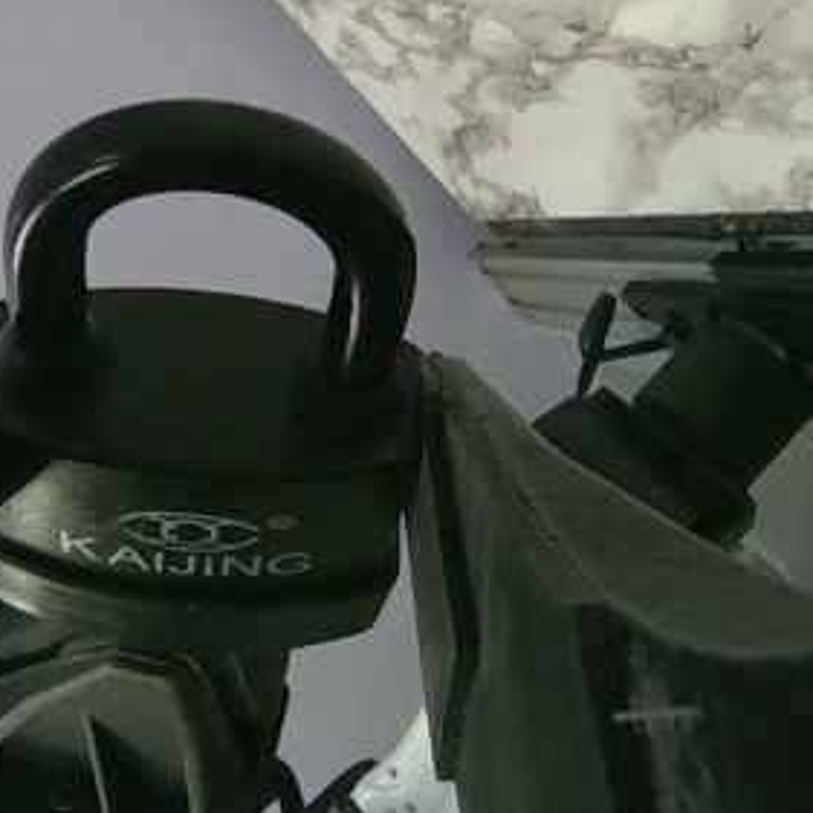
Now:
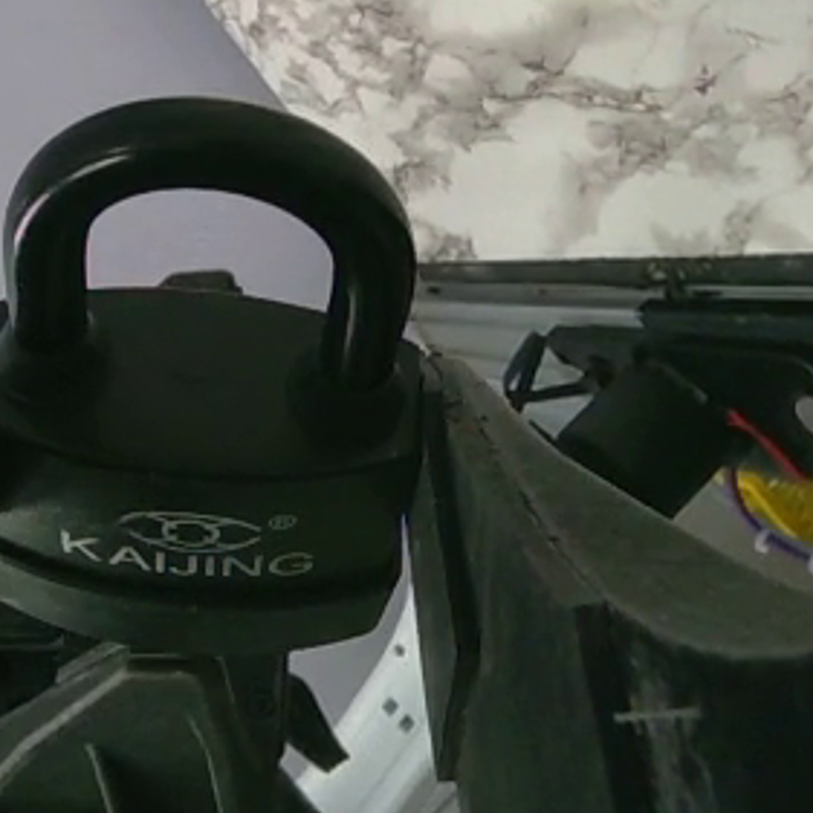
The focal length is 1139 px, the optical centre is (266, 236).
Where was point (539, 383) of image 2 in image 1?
[614, 340]
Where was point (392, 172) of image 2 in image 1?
[451, 134]
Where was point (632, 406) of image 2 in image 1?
[708, 363]
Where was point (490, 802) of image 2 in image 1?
on the gripper
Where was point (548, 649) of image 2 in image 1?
on the gripper
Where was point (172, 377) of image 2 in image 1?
moved
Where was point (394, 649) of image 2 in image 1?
hidden
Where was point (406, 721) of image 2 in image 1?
hidden
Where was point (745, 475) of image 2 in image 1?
out of view
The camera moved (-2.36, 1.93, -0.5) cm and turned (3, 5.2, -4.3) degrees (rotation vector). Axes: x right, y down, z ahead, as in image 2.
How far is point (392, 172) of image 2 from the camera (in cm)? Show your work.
Match in image 1: (451, 134)
Lens distortion: small
Without the rotation = (451, 134) rotated by (-3, -5.2, 4.3) degrees = (351, 205)
Parallax in x = 351 - 392 = -41 px
Pixels from centre = 351 - 266 = 85 px
Depth = (focal length · move right - pixels from centre · move ahead) / parallax = (1139 · (-2.36) - 85 · (-0.5)) / (-41) = (-2688.04 - (-42.5)) / (-41) = -2645.54 / (-41) = 64.5 cm
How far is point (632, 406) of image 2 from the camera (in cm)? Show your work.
Match in image 1: (708, 363)
Lens distortion: small
Without the rotation = (708, 363) rotated by (-3, -5.2, 4.3) degrees = (583, 447)
Parallax in x = 583 - 632 = -49 px
Pixels from centre = 583 - 266 = 317 px
Depth = (focal length · move right - pixels from centre · move ahead) / parallax = (1139 · (-2.36) - 317 · (-0.5)) / (-49) = (-2688.04 - (-158.5)) / (-49) = -2529.54 / (-49) = 51.6 cm
